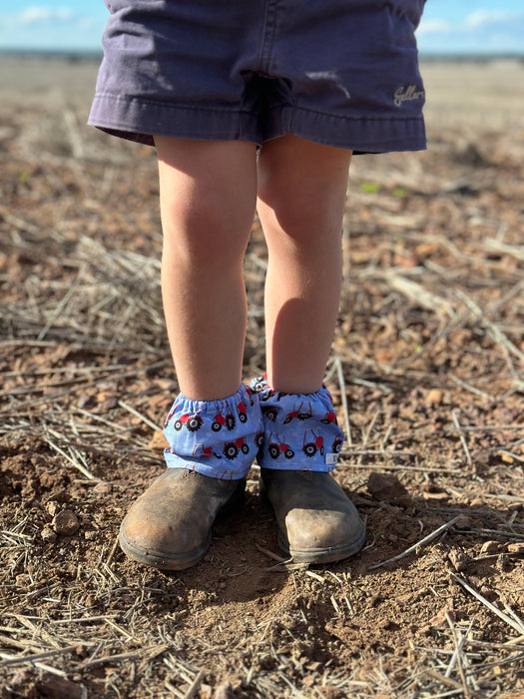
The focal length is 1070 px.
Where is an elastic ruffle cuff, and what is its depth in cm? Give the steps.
Location: (215, 434)
Edges: (165, 449), (262, 423)
Size in pixels = √((262 - 165)² + (449 - 423)²) = 100 px
Real size ≈ 8.1 cm
Distance = focal length × real size / size in pixels = 1070 × 8.1 / 100 = 86.7 cm
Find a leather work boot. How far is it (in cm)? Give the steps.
Location: (177, 518)
Edges: (128, 555), (243, 478)
Size in pixels = √((243 - 128)² + (555 - 478)²) = 138 px
Real size ≈ 10.8 cm
Distance = focal length × real size / size in pixels = 1070 × 10.8 / 138 = 83.7 cm
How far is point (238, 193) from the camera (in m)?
0.801
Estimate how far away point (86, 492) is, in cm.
92.4
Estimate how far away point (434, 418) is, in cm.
109.5
